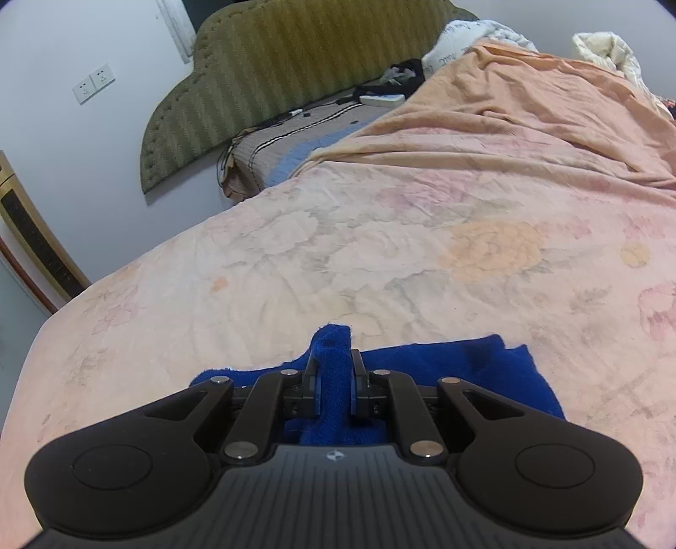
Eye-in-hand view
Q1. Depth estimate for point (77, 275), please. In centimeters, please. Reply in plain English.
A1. Along the camera's viewing axis, point (77, 275) is 89.0 cm out.

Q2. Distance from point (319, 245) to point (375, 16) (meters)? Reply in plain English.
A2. Between point (375, 16) and point (319, 245), the distance is 1.407 m.

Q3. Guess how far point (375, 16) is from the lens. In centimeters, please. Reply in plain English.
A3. The z-distance from the camera to point (375, 16) is 108.2 cm.

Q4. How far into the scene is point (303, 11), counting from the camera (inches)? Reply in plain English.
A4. The depth of point (303, 11) is 37.5 in.

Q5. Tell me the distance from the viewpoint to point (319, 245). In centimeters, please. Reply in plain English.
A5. In camera coordinates, point (319, 245) has a depth of 35.4 cm.

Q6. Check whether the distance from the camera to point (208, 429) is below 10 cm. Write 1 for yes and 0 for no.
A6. 1

